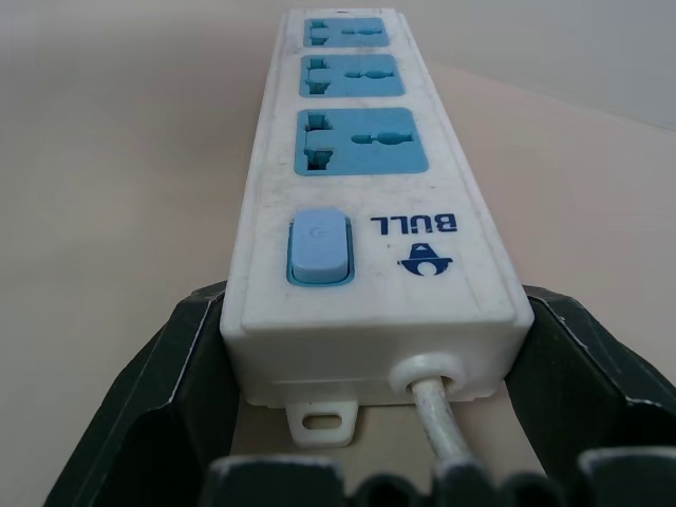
| the blue switch at (320, 229) breadth | 11 millimetres |
| camera-to-power strip at (374, 284) distance | 76 millimetres |
| the power strip at (374, 284) → the blue switch at (320, 229) length | 15 millimetres |
